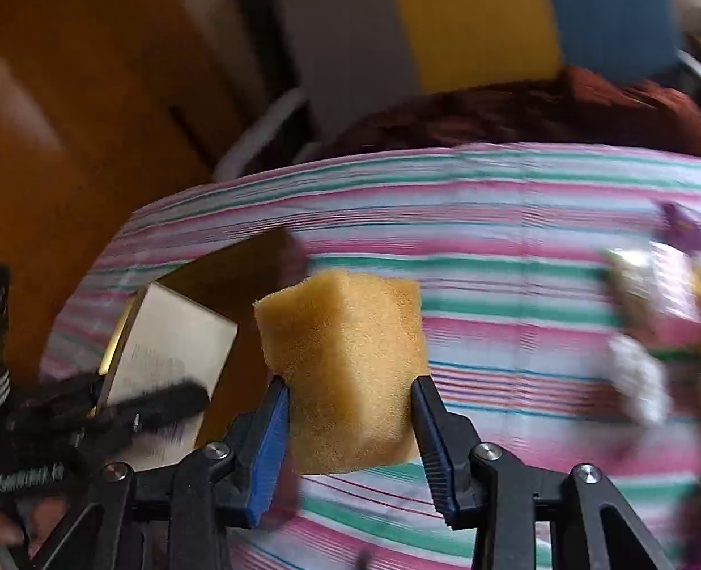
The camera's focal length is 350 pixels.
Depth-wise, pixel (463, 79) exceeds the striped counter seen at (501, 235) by 45 centimetres.
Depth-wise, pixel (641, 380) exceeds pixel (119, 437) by 4 centimetres.
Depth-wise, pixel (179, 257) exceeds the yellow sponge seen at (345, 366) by 44 centimetres.
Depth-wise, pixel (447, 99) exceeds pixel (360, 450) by 48 centimetres.
